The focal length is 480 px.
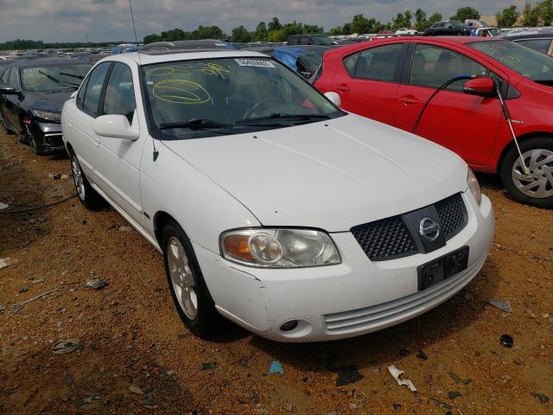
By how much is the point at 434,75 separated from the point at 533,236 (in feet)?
7.06

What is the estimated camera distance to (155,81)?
11.5ft

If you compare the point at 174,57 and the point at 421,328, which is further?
the point at 174,57

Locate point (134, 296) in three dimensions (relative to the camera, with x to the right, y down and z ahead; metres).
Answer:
(-1.02, 0.64, 3.47)

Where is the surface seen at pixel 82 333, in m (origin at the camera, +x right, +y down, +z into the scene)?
(-1.23, 0.80, 3.06)

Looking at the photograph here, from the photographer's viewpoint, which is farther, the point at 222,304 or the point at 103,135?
the point at 103,135

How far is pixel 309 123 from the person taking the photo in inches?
137

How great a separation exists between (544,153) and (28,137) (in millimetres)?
7968

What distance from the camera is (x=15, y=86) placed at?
28.9 feet

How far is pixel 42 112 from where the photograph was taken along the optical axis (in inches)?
301

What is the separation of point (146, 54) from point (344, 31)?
70.4 m

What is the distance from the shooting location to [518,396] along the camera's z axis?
93.0 inches

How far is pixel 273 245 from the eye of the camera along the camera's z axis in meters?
2.27

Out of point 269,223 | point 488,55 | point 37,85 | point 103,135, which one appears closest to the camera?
point 269,223

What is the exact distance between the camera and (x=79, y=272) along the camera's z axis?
3.91 m

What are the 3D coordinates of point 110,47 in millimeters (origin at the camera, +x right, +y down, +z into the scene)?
(-11235, -10768, 32594)

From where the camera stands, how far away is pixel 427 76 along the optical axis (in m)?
5.39

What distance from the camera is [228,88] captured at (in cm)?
357

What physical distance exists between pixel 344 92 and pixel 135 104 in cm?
335

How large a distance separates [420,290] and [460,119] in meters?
3.14

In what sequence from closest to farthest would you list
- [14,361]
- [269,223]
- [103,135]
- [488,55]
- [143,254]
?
1. [269,223]
2. [14,361]
3. [103,135]
4. [143,254]
5. [488,55]

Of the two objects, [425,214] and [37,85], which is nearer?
[425,214]

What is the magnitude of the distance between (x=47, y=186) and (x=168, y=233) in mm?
4368
